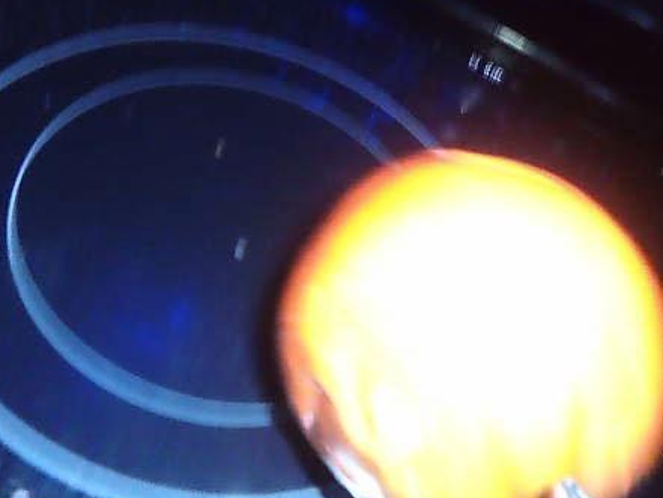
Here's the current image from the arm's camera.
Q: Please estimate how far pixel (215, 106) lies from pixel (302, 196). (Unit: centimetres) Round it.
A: 4
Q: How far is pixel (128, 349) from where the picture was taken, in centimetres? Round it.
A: 16
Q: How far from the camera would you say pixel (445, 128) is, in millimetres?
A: 231
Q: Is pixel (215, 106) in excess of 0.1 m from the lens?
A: Yes
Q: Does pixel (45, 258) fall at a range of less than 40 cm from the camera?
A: Yes
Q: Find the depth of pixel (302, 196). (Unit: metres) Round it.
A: 0.20
